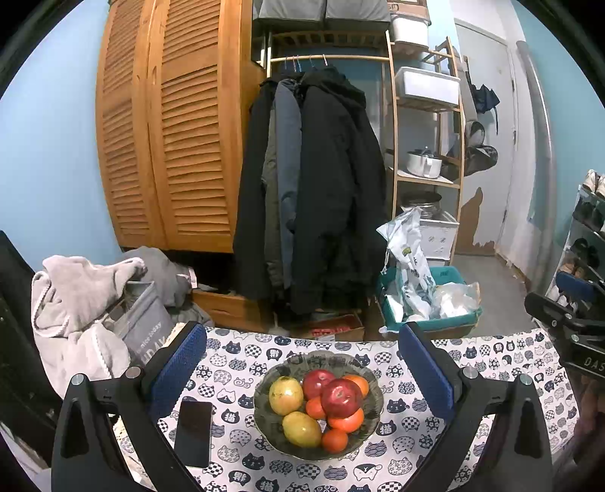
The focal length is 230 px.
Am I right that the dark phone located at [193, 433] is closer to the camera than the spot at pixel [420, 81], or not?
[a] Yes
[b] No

a

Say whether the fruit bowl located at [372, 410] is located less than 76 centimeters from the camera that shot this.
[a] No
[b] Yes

b

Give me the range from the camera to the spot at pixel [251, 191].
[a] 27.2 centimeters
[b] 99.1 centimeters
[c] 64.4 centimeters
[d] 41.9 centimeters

c

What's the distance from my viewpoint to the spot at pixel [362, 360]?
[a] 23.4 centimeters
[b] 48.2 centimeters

b

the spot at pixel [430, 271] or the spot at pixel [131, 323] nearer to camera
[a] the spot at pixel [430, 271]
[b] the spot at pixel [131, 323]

b

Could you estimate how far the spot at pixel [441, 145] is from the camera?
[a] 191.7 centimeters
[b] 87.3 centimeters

b

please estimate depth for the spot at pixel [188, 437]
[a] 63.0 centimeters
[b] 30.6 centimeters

b

